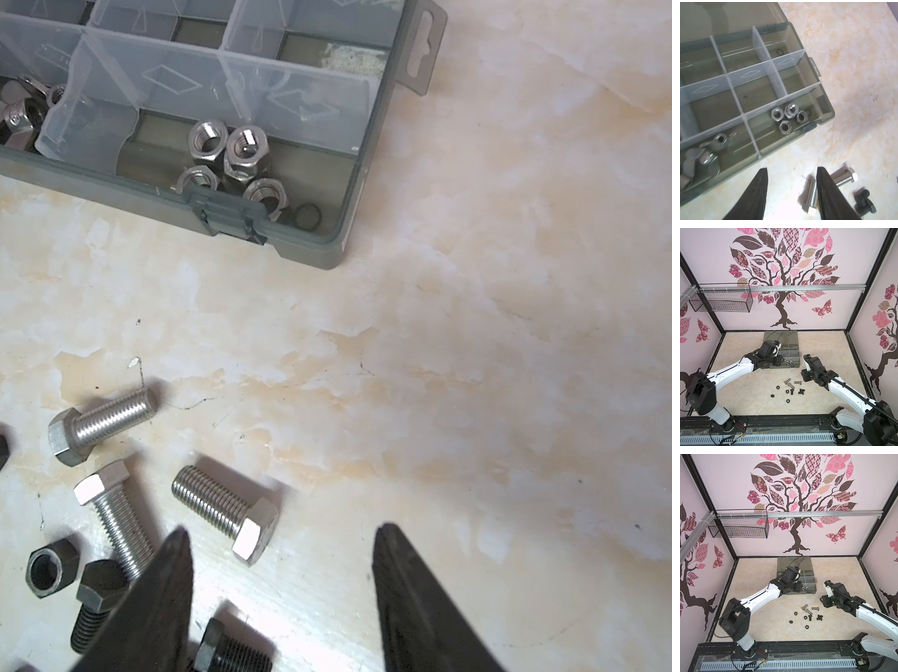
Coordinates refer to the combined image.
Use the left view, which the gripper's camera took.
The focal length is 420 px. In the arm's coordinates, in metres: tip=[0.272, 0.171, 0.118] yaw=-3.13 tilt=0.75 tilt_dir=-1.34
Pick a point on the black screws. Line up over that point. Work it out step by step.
Black screws: pixel (231, 656)
Spot straight below the gripper: (324, 489)
Error right in the image ≈ -0.041 m
Error up in the image ≈ -0.063 m
Image right, in the arm's axes = (cos(yaw), sin(yaw)) = (cos(-3.13), sin(-3.13)) = (-1.000, -0.012)
Image up, in the arm's axes = (-sin(yaw), cos(yaw)) = (0.012, -1.000)
Move = error right · image right + error up · image up = -0.041 · (-1.000, -0.012) + (-0.063) · (0.012, -1.000) = (0.040, 0.063) m
Target = tip + move = (0.272, 0.171) + (0.040, 0.063) = (0.312, 0.234) m
Distance to move = √(0.040² + 0.063²) = 0.075 m
Lined up to begin with (within 0.02 m)? 0.075 ≥ 0.02, so no
